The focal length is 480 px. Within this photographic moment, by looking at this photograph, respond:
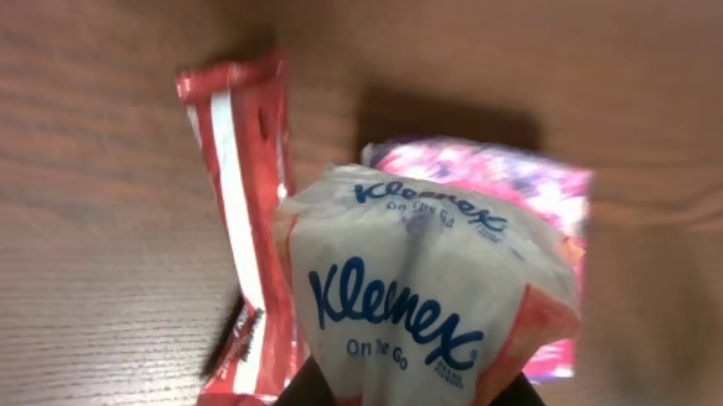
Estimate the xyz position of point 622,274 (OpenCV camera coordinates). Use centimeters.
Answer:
(19.7, 5.4, 34.7)

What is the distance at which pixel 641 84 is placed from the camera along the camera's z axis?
33.3cm

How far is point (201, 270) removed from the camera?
0.24m

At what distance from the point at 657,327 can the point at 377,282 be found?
0.39 m

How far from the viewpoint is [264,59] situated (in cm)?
23.8

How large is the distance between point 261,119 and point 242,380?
125 millimetres

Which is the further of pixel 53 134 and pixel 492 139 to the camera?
pixel 492 139

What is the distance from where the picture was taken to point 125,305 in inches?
9.05

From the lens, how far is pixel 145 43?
21.9 centimetres

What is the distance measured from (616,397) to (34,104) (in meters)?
0.42

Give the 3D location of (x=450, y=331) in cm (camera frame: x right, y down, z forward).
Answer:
(1.3, 1.8, 6.7)

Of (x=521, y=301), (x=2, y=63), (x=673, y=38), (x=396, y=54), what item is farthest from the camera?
(x=673, y=38)

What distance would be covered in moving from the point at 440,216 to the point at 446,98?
21.3cm

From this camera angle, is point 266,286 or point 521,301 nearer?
point 521,301

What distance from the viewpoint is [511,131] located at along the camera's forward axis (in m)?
0.30

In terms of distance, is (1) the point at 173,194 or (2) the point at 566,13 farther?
(2) the point at 566,13

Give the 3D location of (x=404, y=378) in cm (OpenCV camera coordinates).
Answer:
(0.6, 2.4, 6.7)

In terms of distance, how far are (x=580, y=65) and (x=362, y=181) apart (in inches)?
10.98

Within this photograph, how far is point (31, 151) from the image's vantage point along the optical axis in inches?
8.25

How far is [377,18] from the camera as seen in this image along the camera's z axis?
25.6 centimetres

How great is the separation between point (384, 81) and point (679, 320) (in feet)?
1.06

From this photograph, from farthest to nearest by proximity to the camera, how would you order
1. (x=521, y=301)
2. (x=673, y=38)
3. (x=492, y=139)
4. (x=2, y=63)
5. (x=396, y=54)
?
(x=673, y=38) → (x=492, y=139) → (x=396, y=54) → (x=2, y=63) → (x=521, y=301)

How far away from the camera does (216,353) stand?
247 millimetres
